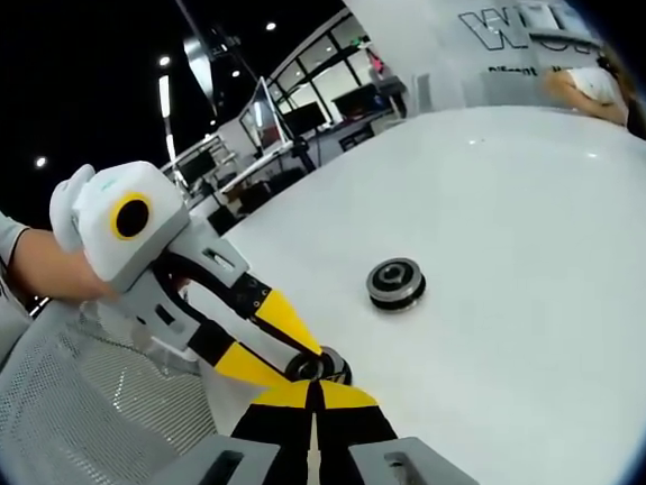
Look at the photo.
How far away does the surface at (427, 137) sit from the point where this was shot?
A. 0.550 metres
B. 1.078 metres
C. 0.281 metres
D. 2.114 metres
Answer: A
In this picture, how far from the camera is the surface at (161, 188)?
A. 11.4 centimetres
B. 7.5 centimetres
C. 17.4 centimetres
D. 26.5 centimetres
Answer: A
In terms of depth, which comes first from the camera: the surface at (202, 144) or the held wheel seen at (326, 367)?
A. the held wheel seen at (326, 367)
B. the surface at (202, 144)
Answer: A
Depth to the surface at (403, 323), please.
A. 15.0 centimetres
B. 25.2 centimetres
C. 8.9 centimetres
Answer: A
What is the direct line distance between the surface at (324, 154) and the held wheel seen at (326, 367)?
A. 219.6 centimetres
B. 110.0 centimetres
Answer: A
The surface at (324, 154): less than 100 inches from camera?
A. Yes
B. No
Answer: A
